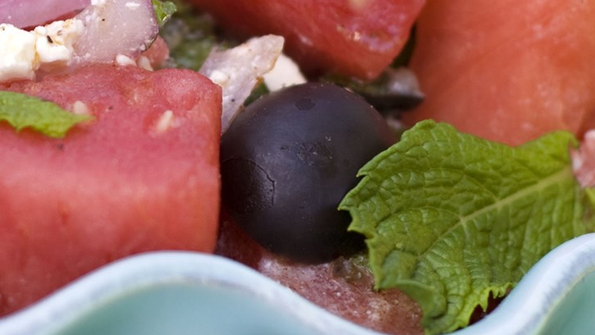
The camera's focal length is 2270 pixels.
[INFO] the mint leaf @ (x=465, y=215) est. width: 24 mm
